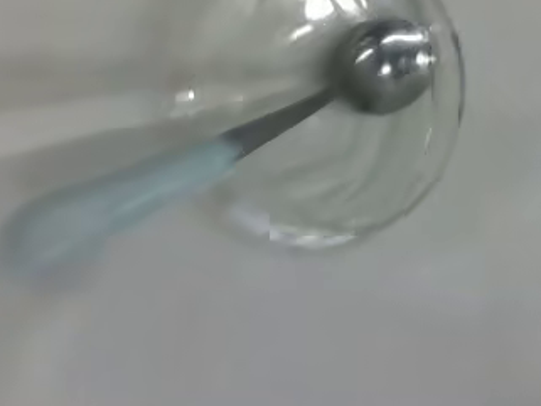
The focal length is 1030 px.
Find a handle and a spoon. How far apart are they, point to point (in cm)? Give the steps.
Handle: pixel (68, 223), depth ≈ 24.3 cm
Spoon: pixel (380, 71), depth ≈ 30.1 cm
Gap across the image ≈ 8.4 cm
Depth gap = 30.1 - 24.3 = 5.8 cm
Distance = sqrt(gap across the image^2 + depth gap^2) = sqrt(8.4^2 + 5.8^2) = 10.2 cm
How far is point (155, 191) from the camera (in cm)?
25.7
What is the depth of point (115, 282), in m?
0.252
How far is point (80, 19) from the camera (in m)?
0.242
